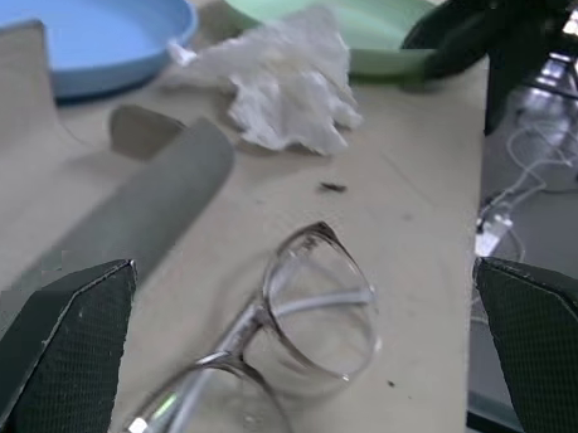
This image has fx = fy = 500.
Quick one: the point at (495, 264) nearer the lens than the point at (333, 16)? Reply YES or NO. YES.
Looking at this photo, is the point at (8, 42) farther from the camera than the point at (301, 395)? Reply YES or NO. YES.
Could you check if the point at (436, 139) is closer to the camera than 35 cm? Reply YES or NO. YES.
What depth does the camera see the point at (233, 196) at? About 19.1 cm.
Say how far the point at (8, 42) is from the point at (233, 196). About 9.3 cm.
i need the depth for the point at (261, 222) About 18.5 cm.
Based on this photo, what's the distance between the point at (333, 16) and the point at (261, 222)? About 11.4 cm.
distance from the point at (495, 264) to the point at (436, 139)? About 18.1 cm.
